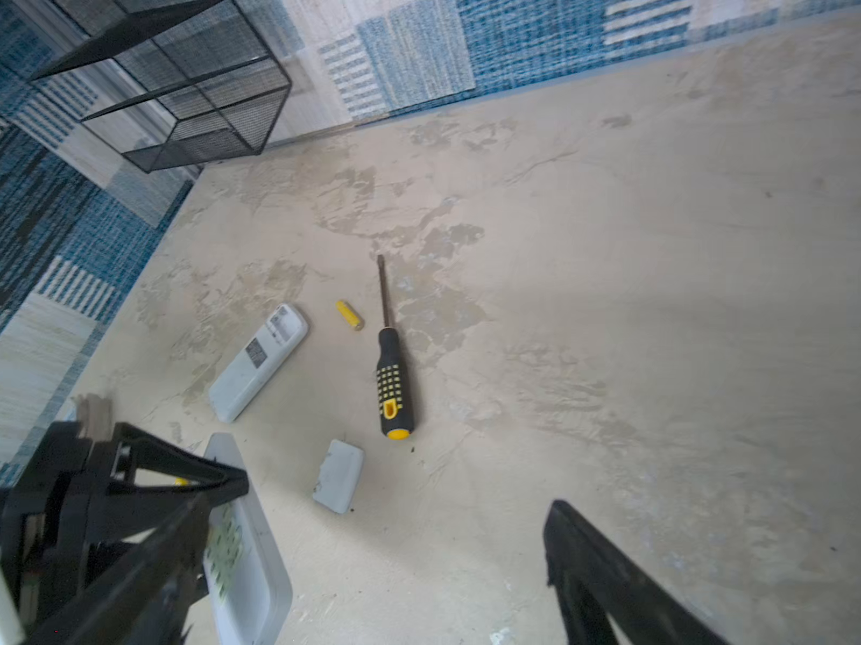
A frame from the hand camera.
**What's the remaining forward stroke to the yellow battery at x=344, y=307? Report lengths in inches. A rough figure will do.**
11 inches

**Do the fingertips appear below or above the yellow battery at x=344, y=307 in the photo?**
below

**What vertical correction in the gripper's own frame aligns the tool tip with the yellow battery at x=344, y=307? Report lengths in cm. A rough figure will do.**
down 8 centimetres

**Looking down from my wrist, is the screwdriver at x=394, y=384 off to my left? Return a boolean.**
false

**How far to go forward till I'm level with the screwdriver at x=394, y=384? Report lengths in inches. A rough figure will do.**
7 inches

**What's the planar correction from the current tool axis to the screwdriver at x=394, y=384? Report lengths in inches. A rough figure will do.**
right 1 inch, down 4 inches

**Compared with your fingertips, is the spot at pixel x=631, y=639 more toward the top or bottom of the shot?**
bottom

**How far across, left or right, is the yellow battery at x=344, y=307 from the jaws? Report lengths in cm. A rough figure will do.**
left 3 centimetres

